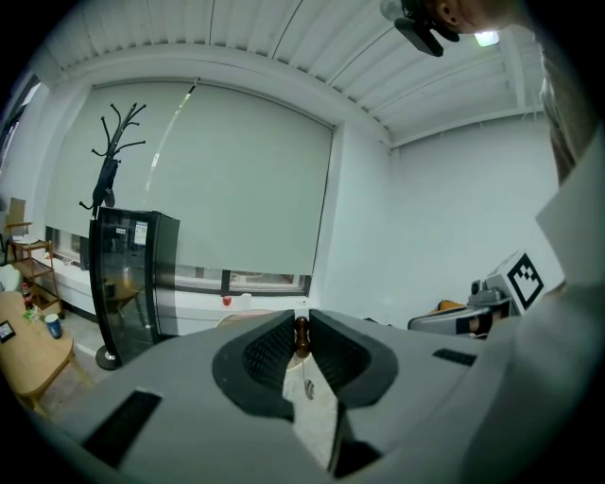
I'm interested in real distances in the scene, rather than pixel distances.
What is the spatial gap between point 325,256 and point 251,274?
2.761 ft

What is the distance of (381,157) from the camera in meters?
1.772

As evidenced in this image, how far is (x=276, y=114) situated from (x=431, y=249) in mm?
2364

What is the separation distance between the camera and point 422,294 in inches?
54.39

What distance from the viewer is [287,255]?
1.435 meters

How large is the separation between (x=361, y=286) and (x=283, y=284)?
0.984 meters

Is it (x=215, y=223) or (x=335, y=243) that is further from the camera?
(x=335, y=243)

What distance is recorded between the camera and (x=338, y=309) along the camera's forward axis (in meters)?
1.542

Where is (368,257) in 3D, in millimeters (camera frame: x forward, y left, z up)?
(1694, -817, -194)

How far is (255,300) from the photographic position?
1.326m

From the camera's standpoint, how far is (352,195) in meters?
1.516

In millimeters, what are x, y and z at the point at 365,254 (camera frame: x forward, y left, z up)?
(1663, -763, -155)

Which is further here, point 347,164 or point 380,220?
point 380,220

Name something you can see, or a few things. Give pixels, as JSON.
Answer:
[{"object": "black cabinet", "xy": [128, 285]}]

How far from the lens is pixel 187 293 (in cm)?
107.8

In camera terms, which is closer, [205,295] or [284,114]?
[205,295]

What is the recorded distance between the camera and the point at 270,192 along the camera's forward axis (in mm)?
1315

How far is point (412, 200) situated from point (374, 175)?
0.622 metres
